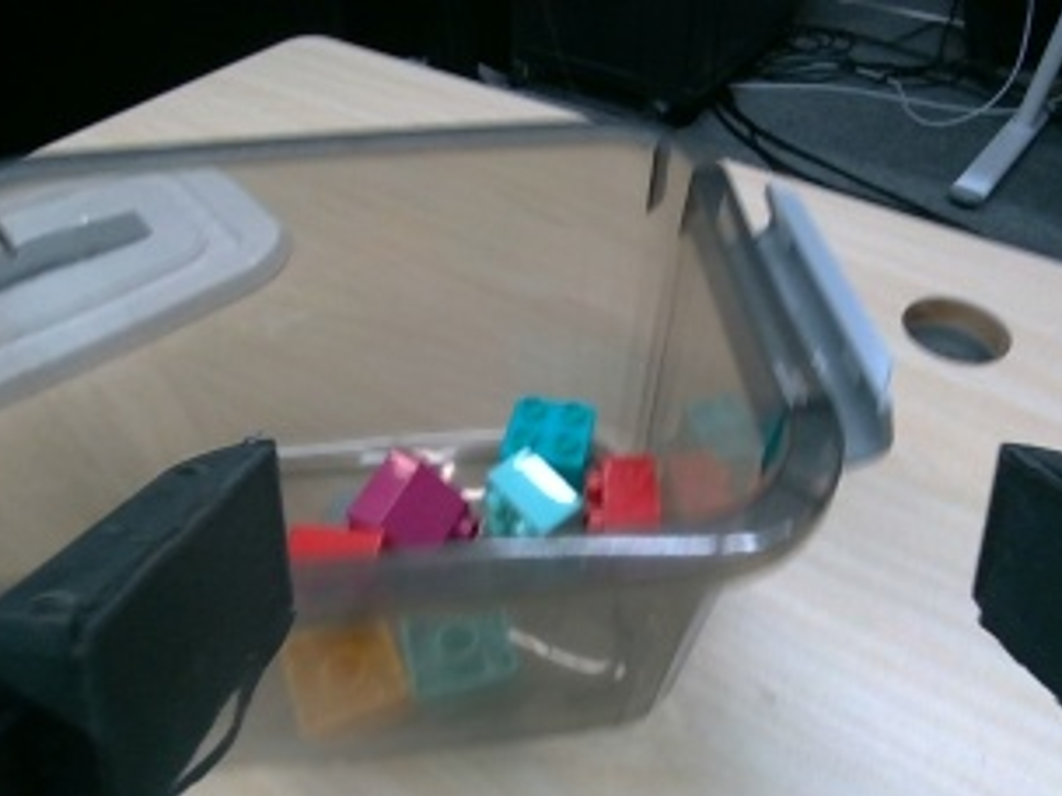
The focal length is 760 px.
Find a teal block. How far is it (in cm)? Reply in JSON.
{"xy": [455, 647], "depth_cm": 17.2}
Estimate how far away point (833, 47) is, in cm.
207.5
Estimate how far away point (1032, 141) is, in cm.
173.5
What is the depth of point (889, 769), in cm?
23.0
